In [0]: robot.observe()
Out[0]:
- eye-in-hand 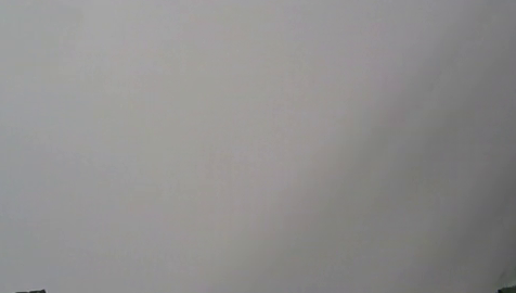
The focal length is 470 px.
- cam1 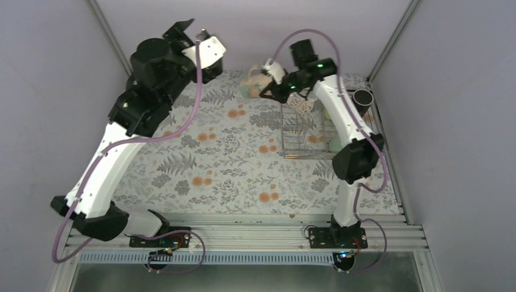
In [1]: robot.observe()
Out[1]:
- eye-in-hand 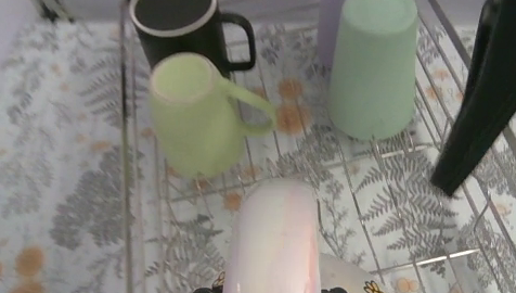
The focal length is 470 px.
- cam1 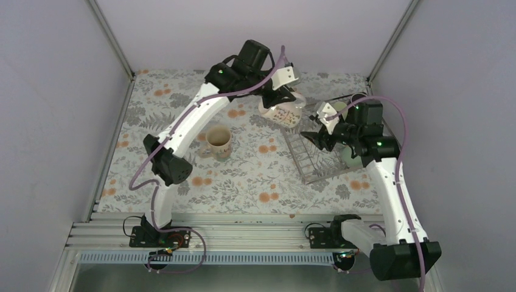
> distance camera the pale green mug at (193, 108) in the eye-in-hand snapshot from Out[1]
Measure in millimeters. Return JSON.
{"value_mm": 405}
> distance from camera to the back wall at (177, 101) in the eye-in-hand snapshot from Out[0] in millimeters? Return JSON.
{"value_mm": 494}
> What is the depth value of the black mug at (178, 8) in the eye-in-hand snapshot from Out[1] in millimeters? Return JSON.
{"value_mm": 438}
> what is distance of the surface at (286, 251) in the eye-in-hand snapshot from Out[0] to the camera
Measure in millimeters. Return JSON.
{"value_mm": 568}
